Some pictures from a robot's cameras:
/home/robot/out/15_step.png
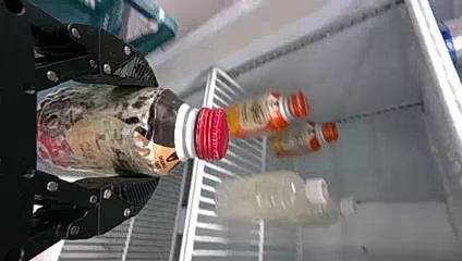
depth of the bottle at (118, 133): 15.7 cm
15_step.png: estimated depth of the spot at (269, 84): 46.4 cm
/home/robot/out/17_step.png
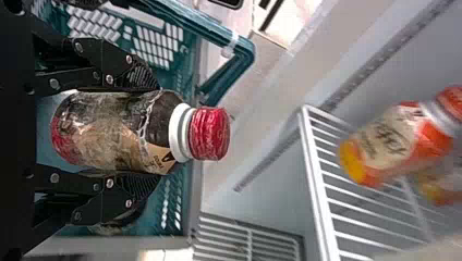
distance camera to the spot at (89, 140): 16.8 cm
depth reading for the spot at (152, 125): 15.6 cm
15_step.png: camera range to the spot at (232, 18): 34.0 cm
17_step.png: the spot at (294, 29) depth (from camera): 123.8 cm
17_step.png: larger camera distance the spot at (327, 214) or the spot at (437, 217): the spot at (437, 217)
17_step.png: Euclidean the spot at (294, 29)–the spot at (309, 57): 106.9 cm
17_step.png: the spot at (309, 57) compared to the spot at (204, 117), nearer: the spot at (204, 117)
